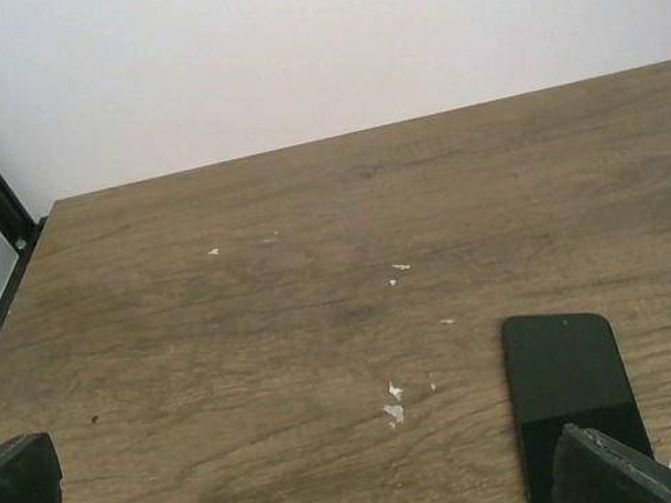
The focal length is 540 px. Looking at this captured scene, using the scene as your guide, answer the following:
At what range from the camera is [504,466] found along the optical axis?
0.32 m

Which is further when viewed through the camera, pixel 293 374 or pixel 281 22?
pixel 281 22

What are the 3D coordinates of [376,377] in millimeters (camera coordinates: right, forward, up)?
(29, 385, -91)

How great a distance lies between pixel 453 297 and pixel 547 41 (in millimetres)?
347

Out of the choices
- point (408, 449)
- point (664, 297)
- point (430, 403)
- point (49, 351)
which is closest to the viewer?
point (408, 449)

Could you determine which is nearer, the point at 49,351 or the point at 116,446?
the point at 116,446

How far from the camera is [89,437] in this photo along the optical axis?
38.4 cm

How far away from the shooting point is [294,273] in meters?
0.48

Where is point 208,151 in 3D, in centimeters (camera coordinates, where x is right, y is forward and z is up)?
(-15.2, 63.3, 11.9)

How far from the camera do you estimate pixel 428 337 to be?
0.40 m

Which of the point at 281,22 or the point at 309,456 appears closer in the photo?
the point at 309,456

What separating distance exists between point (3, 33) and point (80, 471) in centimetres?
43.0

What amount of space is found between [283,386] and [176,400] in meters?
0.08

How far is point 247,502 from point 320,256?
0.743 feet

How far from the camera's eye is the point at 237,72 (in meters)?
0.57

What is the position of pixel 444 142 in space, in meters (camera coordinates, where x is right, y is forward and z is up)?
(0.118, 0.592, 0.119)

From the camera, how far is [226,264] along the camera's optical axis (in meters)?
0.50

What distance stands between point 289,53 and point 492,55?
0.735 feet

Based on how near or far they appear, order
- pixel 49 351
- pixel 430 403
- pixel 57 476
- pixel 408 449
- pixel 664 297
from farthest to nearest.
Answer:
pixel 49 351 → pixel 664 297 → pixel 430 403 → pixel 408 449 → pixel 57 476

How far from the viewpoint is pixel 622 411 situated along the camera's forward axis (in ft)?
1.09

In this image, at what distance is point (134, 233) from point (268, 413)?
0.29 m

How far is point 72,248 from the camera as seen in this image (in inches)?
22.20

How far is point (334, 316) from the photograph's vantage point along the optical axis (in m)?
0.43
